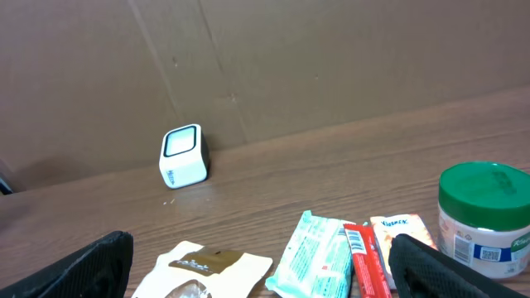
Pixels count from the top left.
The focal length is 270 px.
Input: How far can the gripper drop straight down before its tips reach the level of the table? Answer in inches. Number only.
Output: 7.3
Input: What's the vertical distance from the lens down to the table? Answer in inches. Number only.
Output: 10.0
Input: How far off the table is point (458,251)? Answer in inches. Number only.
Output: 1.0
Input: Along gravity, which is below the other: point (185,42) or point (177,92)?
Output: point (177,92)
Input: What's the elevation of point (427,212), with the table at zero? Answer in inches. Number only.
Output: 0.0
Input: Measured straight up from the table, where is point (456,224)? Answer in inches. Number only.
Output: 2.2
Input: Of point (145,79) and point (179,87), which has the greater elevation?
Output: point (145,79)
